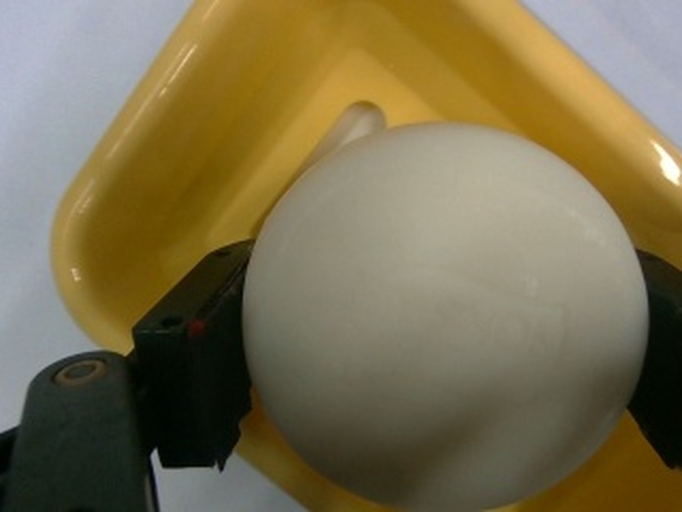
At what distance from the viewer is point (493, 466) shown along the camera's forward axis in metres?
0.068

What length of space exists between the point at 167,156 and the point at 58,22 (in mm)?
61

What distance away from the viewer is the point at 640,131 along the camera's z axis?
69 millimetres

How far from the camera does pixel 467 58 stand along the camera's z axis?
0.278 feet

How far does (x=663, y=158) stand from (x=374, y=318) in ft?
0.174

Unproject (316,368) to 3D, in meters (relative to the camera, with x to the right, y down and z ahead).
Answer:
(-0.004, 0.017, 0.070)

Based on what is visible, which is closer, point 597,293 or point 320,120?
point 597,293

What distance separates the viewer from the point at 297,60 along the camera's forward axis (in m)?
0.101

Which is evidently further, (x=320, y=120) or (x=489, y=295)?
(x=320, y=120)

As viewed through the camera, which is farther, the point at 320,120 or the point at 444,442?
the point at 320,120

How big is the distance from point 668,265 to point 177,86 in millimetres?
91

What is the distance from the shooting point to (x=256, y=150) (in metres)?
0.113

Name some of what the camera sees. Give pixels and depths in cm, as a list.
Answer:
- tray (148, 161): 8.8 cm

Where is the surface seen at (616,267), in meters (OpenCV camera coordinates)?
(0.042, 0.002, 0.067)

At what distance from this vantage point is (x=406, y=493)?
0.232 ft

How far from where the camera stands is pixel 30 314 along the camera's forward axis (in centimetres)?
13.8

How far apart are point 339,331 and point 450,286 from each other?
0.017 metres

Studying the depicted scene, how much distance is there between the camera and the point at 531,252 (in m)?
0.064
